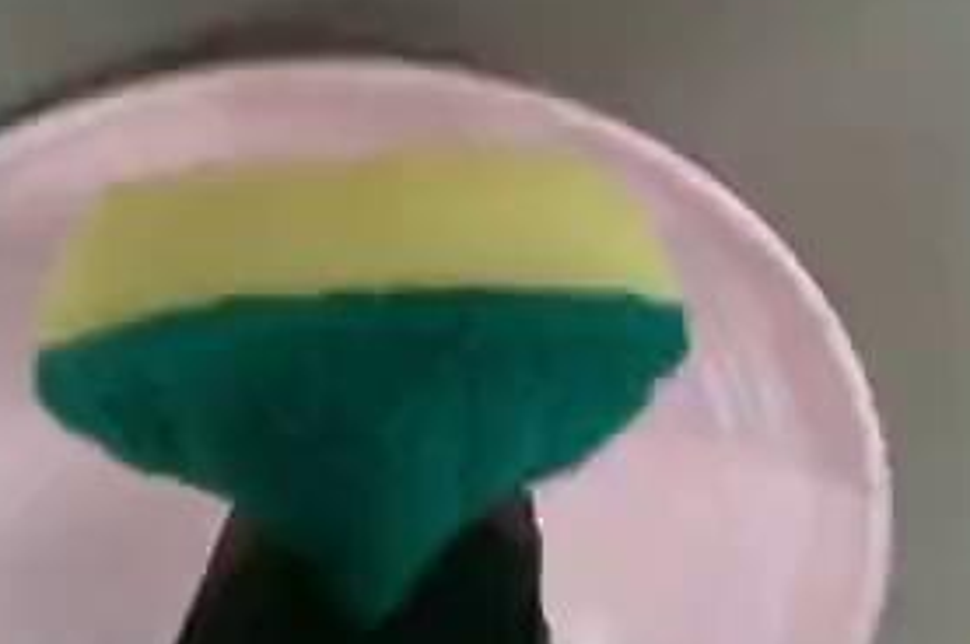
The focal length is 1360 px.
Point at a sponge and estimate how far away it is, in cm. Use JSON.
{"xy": [376, 344], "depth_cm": 13.2}
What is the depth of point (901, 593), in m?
0.271
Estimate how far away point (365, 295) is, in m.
0.134
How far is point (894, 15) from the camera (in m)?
0.225
